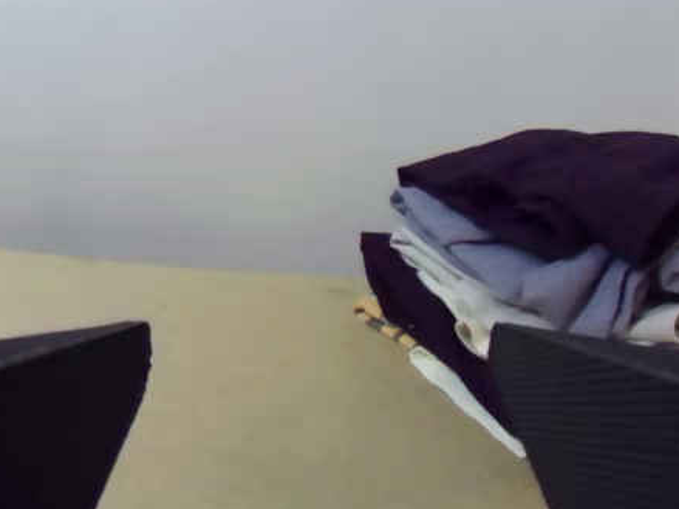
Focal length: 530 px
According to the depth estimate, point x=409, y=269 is 43.1 centimetres from the camera.
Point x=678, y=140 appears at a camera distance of 24.9 centimetres.
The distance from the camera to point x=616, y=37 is 55.4 centimetres.
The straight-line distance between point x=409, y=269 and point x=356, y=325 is 7.3 centimetres.
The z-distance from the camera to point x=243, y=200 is 65.2 centimetres.
